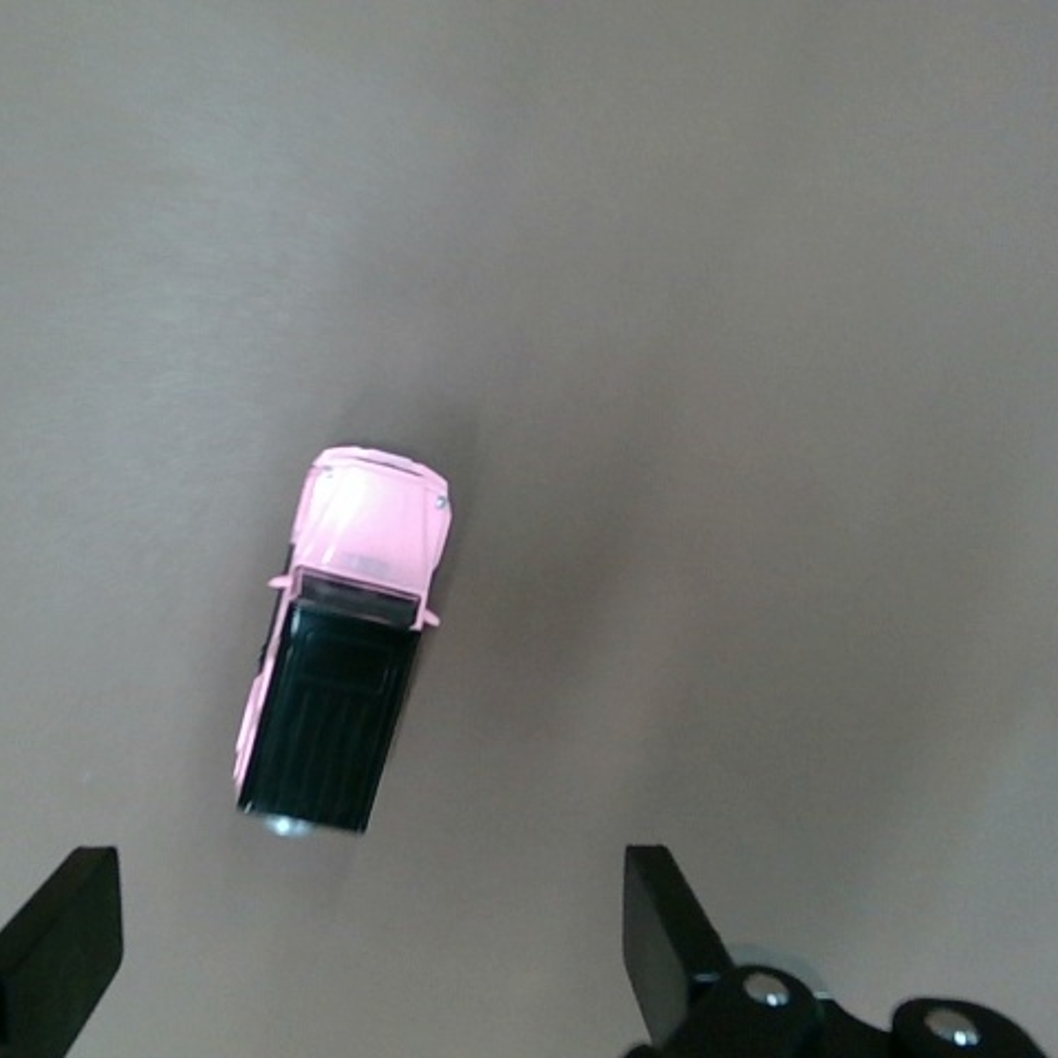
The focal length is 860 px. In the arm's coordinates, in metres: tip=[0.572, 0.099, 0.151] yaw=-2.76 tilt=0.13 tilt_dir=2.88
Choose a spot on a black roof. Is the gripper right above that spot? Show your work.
Black roof: at (340, 640)
Going straight down, the gripper lands at: (358, 678)
Gap right in the picture ≈ -0.005 m
Gap up in the picture ≈ 0.013 m
Picture right, in the arm's axes = (cos(yaw), sin(yaw)) = (cos(-2.76), sin(-2.76)) = (-0.928, -0.372)
Picture up, in the arm's axes = (-sin(yaw), cos(yaw)) = (0.372, -0.928)
Move = gap right * picture right + gap up * picture up = -0.005 * (-0.928, -0.372) + 0.013 * (0.372, -0.928) = (0.009, -0.010) m
New position = tip + move = (0.572, 0.099) + (0.009, -0.010) = (0.581, 0.089) m
Distance to move = sqrt(0.009^2 + (-0.010)^2) = 0.013 m
Lined up (within 0.02 m)? 0.013 < 0.02, so yes
